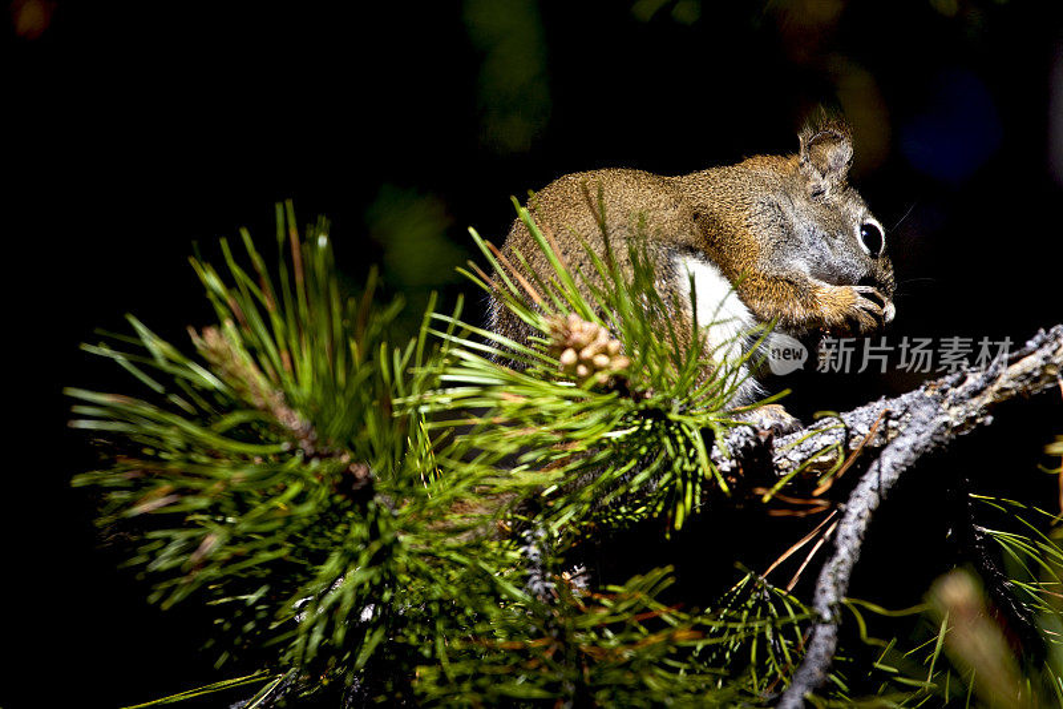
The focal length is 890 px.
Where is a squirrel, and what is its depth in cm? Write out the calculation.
Position in the image: (731, 244)
Edge pixels: (512, 232), (886, 256)
Span in pixels = √((886 − 512)² + (256 − 232)²) = 375 px
Physical span ≈ 13.0 cm
Distance = focal length × physical span / span in pixels = 890 × 13.0 / 375 = 30.9 cm
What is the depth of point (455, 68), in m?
0.307
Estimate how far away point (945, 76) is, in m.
0.316
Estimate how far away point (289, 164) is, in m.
0.296
